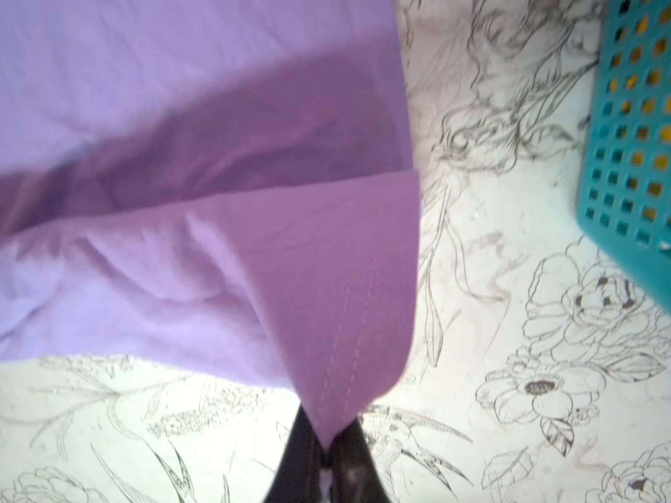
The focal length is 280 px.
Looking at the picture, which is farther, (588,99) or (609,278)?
(609,278)

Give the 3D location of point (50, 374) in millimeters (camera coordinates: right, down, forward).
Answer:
(-247, 99, 237)

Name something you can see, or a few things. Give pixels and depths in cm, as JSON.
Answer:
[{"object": "basket", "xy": [648, 131], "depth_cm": 13.0}]

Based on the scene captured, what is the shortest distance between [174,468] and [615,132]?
0.42 metres

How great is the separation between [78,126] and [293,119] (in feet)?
0.42

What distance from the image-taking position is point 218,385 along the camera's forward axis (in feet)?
0.79

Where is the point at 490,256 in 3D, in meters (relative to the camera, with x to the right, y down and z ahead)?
(0.108, 0.003, 0.202)

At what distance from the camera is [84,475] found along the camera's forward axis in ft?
0.92

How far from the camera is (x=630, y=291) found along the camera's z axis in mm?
211

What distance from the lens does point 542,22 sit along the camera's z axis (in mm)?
157

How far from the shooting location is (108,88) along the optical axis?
158mm

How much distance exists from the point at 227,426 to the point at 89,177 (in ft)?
0.71

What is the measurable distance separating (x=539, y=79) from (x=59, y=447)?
0.48 metres

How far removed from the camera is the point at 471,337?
0.736ft

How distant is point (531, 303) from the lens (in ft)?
0.70

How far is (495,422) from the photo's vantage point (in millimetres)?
253

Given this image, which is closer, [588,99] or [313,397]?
[313,397]

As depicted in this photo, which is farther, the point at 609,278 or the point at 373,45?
the point at 609,278
